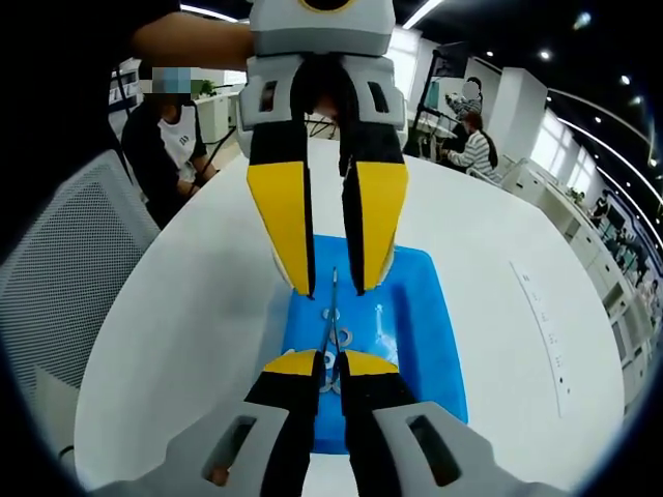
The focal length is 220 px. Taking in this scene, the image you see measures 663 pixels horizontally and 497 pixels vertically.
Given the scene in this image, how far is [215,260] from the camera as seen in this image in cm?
22.4

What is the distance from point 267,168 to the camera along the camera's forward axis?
0.228 feet

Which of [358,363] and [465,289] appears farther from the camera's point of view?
[465,289]

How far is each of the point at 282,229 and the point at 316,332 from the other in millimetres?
136

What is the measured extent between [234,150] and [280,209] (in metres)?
2.948

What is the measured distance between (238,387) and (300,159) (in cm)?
16.6

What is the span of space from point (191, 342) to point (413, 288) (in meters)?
0.219

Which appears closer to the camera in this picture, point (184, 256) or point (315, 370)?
point (315, 370)

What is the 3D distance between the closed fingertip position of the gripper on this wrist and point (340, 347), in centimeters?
5.1

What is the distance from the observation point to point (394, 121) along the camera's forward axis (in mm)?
76

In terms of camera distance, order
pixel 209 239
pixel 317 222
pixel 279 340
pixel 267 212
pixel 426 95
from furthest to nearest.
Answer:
pixel 426 95
pixel 317 222
pixel 209 239
pixel 279 340
pixel 267 212

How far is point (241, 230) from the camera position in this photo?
0.266 meters

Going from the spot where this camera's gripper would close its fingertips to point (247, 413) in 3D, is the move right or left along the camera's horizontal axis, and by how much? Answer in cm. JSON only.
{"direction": "left", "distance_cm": 3.0}

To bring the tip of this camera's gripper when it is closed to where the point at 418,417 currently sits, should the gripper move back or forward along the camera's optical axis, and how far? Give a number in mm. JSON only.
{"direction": "back", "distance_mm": 74}

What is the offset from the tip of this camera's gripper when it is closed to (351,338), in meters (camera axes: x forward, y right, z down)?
(0.054, 0.012, 0.012)

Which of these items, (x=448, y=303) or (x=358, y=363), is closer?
(x=358, y=363)

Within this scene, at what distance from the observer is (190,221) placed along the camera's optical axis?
0.870 ft

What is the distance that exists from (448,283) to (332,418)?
209 millimetres

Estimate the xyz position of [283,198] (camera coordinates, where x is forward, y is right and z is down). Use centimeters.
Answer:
(7.1, -1.7, -1.9)

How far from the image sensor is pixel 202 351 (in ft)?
0.495

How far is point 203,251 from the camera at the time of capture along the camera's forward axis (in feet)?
0.756

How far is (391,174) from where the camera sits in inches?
2.93

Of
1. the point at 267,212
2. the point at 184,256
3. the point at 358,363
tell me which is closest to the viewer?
the point at 267,212

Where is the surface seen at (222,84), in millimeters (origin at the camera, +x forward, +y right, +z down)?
(2885, -2146, -3280)

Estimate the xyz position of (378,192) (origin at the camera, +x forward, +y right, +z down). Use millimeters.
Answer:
(74, 16, -22)

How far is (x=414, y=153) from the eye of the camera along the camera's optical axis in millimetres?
2035
